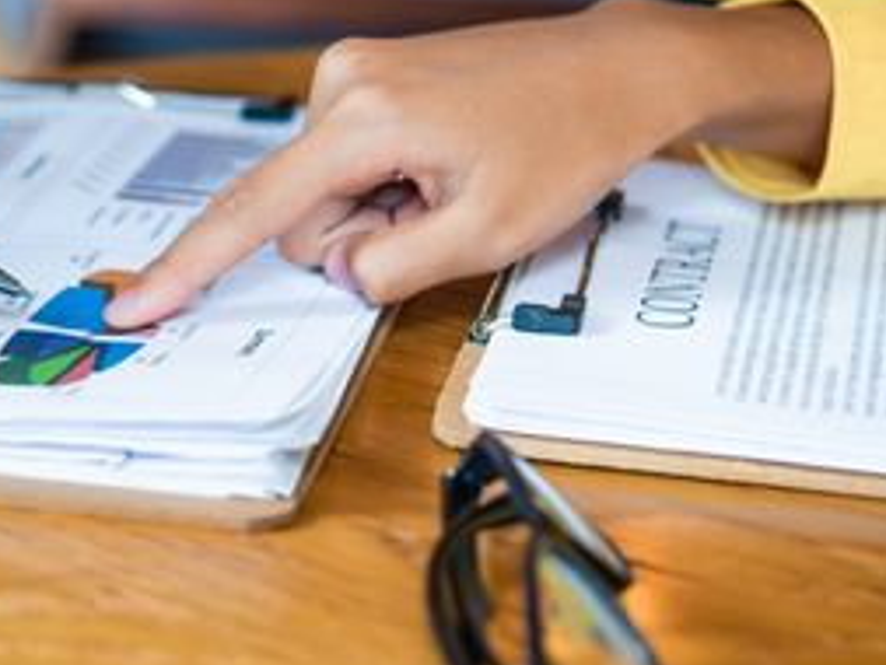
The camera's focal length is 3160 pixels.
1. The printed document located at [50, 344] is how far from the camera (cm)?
That's 82.3 centimetres.
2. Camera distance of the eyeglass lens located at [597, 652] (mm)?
About 695 millimetres.
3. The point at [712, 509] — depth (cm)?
About 76.6 centimetres.
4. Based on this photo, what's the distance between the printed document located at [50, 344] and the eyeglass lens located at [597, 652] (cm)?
Somewhere around 18.8 centimetres.
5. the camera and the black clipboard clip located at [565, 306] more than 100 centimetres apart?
no
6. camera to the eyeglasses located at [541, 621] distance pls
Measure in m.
It's 0.673 metres away.
